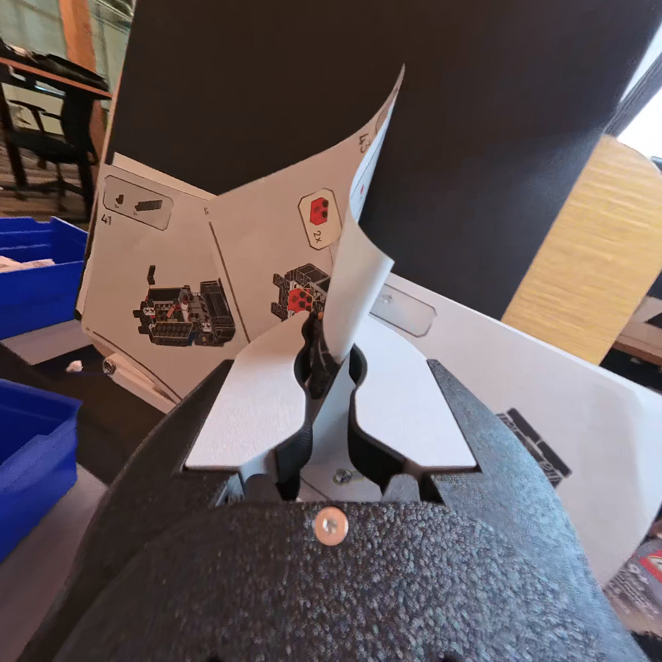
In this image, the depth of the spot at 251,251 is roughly 16.0cm.
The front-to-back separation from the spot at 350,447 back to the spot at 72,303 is 37.2cm.
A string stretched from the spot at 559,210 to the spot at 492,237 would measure 3.0cm.
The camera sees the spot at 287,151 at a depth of 15.8cm.
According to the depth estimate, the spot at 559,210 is 13.0cm from the camera.
